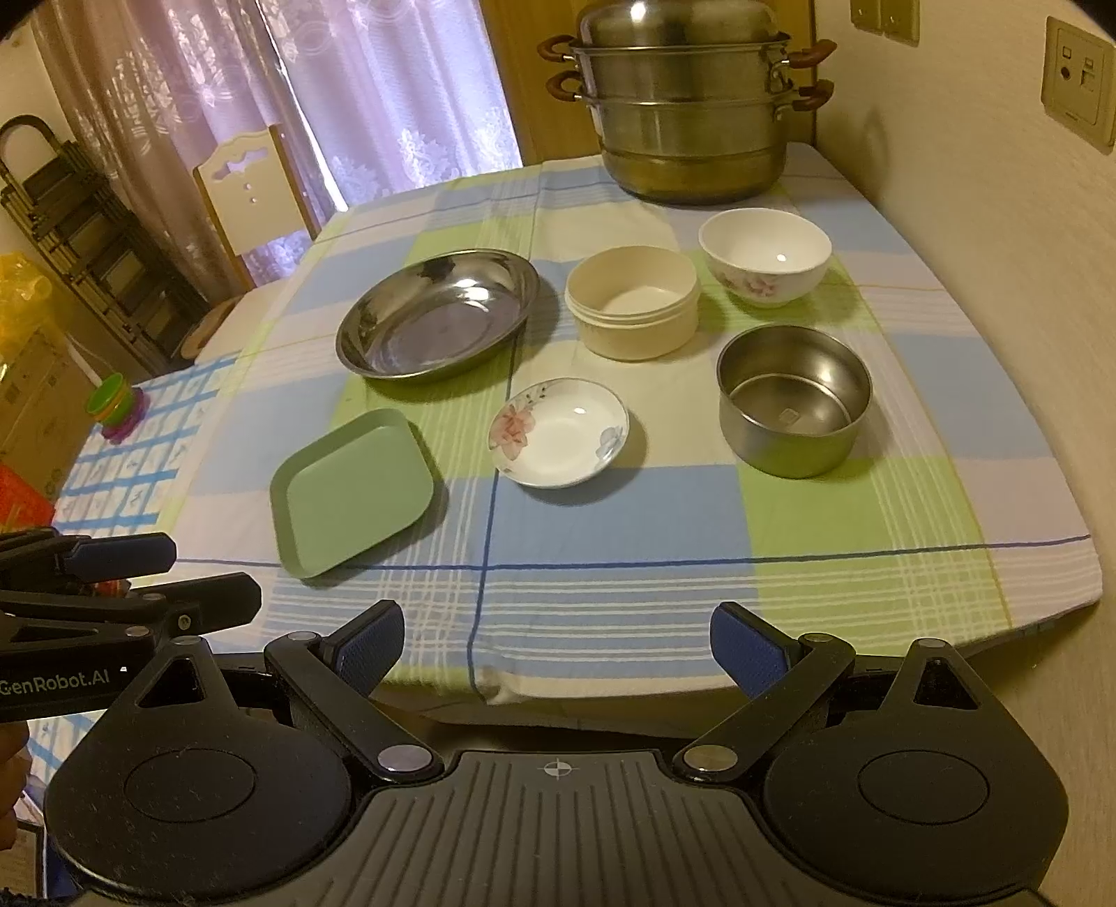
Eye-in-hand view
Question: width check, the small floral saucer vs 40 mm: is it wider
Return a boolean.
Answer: True

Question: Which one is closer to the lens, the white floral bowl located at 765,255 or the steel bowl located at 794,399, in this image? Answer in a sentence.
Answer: Weighing the white floral bowl located at 765,255 against the steel bowl located at 794,399 for camera distance, the nearer is the steel bowl.

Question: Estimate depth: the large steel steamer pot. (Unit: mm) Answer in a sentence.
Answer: From where the picture was taken, the large steel steamer pot is about 467 mm away.

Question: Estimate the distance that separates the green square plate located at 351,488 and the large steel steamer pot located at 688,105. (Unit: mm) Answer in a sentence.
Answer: The straight-line distance between the green square plate and the large steel steamer pot is 544 mm.

